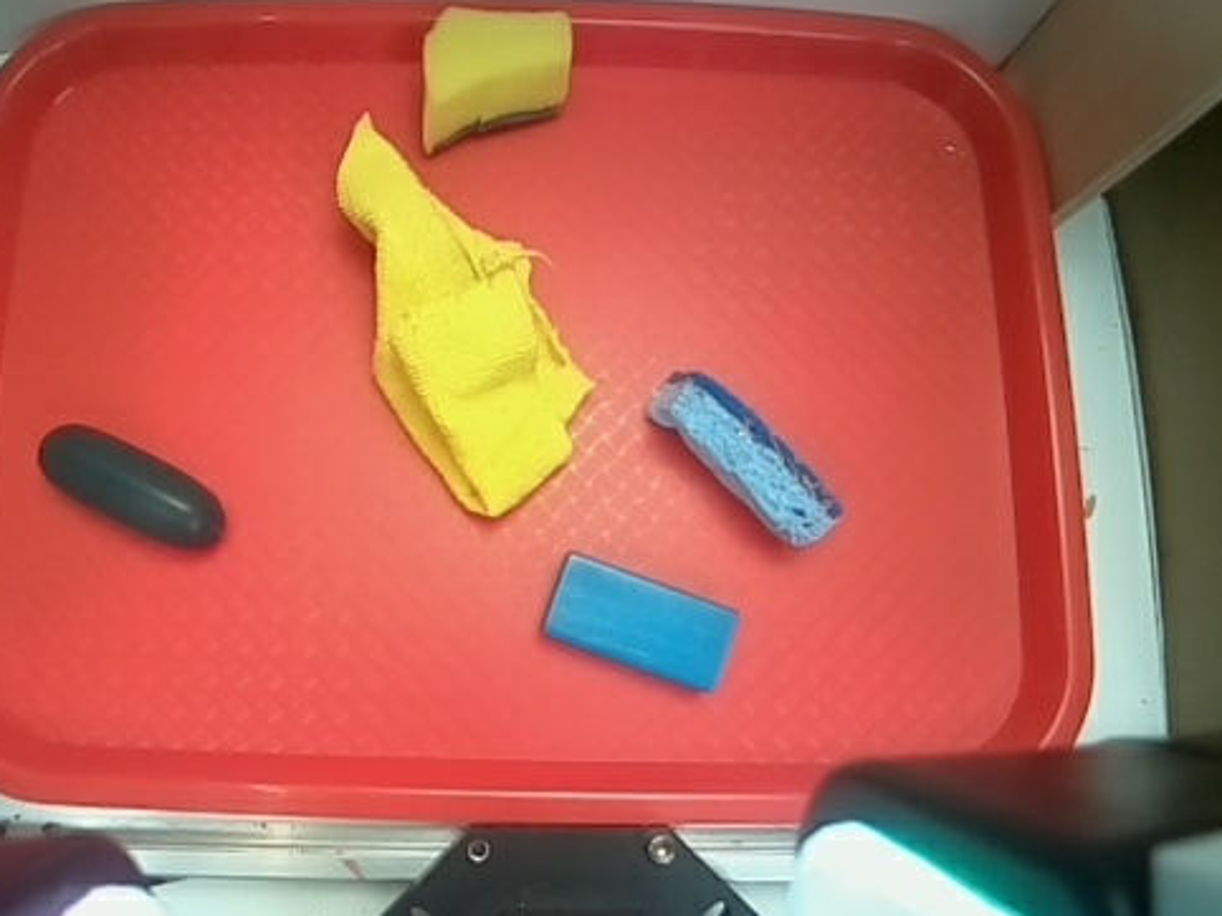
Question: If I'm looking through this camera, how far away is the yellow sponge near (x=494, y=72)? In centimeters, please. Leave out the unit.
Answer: 29.8

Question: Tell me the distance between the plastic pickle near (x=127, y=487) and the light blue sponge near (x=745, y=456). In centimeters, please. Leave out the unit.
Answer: 20.9

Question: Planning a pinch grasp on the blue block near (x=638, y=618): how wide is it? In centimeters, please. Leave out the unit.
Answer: 2.9

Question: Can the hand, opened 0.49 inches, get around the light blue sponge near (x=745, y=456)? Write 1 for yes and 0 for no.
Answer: 0

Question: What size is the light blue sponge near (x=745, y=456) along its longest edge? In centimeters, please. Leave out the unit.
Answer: 7.7

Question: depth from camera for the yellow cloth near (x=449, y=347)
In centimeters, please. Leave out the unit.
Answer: 27.0

